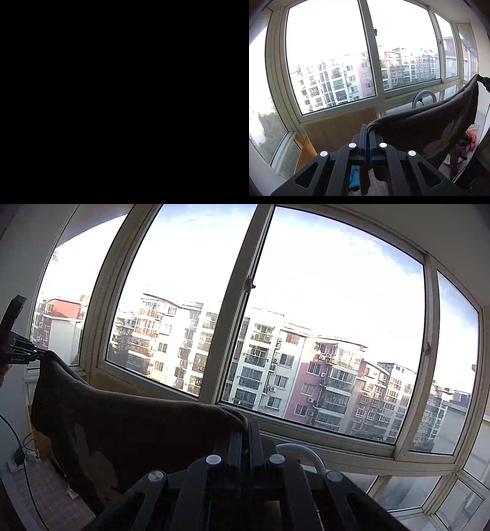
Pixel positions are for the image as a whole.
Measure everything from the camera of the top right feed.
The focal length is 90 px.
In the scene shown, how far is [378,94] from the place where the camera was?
658mm

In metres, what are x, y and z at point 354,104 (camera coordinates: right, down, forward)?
(-0.089, 0.013, 0.604)

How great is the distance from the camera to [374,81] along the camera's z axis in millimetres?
634

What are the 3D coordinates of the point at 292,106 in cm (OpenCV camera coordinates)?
(-55.8, 3.1, 51.4)

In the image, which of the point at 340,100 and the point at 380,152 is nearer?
the point at 380,152

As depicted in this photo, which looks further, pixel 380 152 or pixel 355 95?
pixel 355 95

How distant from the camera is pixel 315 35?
0.465m

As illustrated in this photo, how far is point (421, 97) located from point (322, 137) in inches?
33.48

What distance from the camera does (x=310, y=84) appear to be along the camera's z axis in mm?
566

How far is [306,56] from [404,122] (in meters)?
0.725

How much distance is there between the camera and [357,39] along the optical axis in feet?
1.773

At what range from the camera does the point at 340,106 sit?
0.589m

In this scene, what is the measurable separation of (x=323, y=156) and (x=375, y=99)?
0.572 m

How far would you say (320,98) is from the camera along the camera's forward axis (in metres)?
0.610

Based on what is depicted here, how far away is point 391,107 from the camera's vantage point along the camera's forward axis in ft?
2.185

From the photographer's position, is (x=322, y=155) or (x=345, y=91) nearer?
(x=322, y=155)

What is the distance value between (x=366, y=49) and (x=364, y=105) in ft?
1.295
